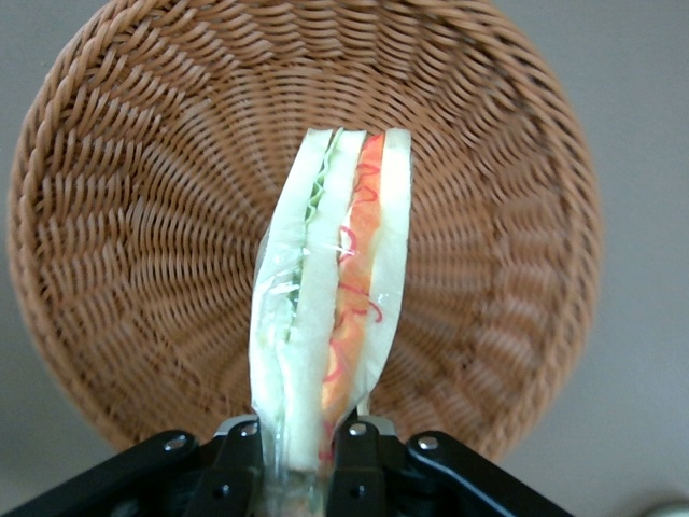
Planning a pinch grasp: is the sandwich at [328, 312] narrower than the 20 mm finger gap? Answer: no
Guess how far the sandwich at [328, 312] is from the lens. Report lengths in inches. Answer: 5.1 in
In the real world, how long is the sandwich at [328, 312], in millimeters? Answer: 116 mm
